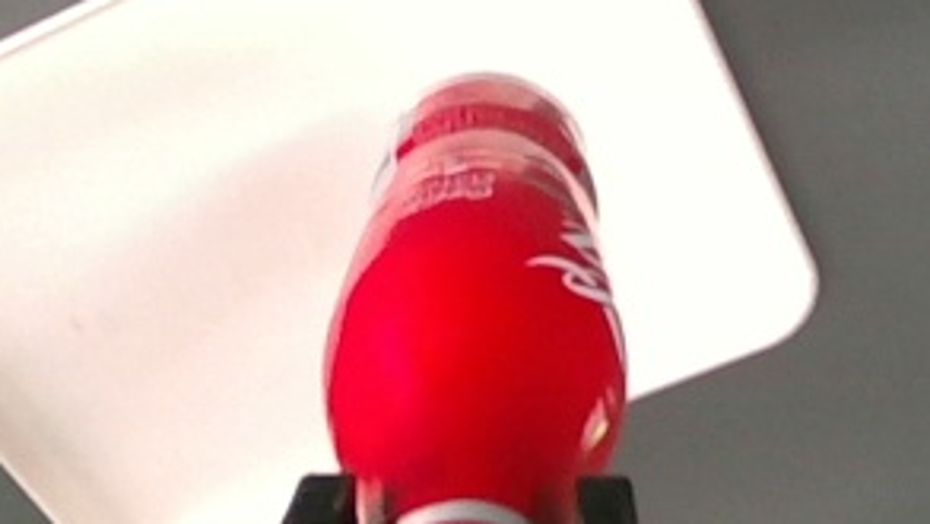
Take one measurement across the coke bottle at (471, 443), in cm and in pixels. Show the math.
True span ≈ 4.0 cm
Opposite edges: (334, 443), (614, 443)
Span in pixels = 614 − 334 = 280 px
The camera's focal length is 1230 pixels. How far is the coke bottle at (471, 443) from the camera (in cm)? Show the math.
Distance = focal length × true span ÷ span in pixels = 1230 × 4.0 ÷ 280 = 17.6 cm
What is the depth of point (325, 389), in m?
0.192
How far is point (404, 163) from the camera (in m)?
0.232
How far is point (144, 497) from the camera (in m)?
0.588
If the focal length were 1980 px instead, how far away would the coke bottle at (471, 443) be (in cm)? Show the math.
Distance = focal length × true span ÷ span in pixels = 1980 × 4.0 ÷ 280 = 28.3 cm
